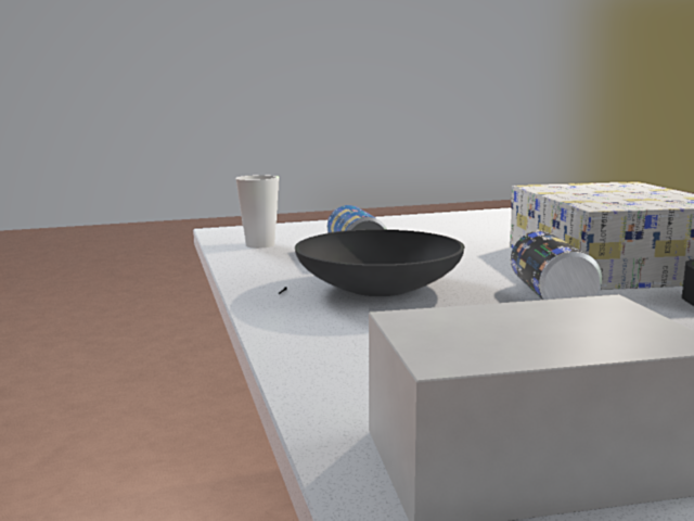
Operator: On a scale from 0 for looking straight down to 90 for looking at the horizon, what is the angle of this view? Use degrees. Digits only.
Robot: 76
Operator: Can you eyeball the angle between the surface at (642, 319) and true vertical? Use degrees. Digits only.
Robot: 90
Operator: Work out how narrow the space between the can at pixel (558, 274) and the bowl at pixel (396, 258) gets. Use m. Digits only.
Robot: 0.061
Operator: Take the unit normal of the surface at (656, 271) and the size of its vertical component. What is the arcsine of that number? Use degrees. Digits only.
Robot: 0
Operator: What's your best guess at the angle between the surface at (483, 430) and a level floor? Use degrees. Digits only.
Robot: 90
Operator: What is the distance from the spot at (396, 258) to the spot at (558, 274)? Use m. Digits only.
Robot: 0.237
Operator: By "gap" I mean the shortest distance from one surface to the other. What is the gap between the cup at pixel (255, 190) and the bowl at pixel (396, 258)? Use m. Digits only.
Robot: 0.177
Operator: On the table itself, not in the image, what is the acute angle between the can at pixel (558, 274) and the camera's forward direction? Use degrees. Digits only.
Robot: 1
